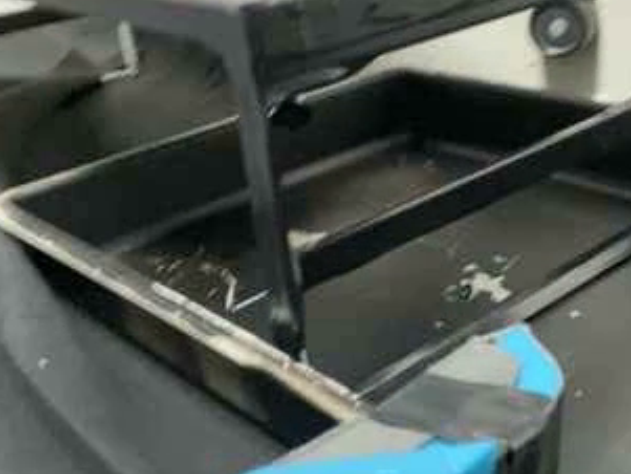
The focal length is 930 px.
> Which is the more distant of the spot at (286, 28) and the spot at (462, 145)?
The spot at (462, 145).
